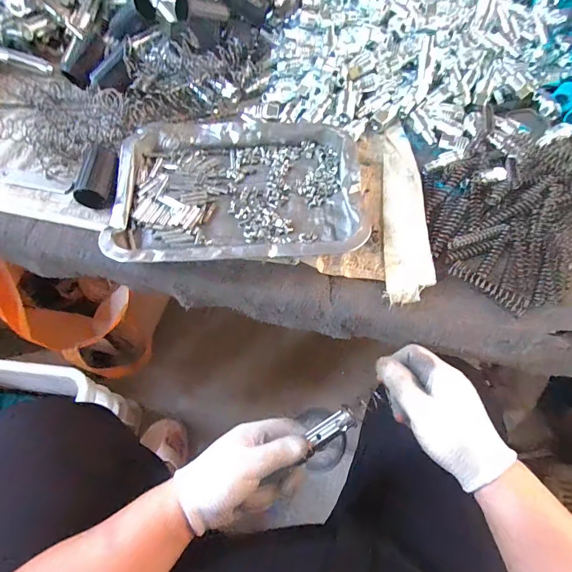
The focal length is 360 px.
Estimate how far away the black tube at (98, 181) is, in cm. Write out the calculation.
Edges: (95, 144), (95, 210)
True size ~ 6.9 cm
Size in pixels = 210 - 144 = 66 px
Distance from the camera = focal length * true size / size in pixels = 360 * 6.9 / 66 = 37.6 cm
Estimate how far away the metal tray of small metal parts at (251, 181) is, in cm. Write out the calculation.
Edges: (99, 234), (372, 228)
True size ~ 28.7 cm
Size in pixels = sqrt((372 - 99)**2 + (234 - 228)**2) = 273 px
Distance from the camera = focal length * true size / size in pixels = 360 * 28.7 / 273 = 37.8 cm
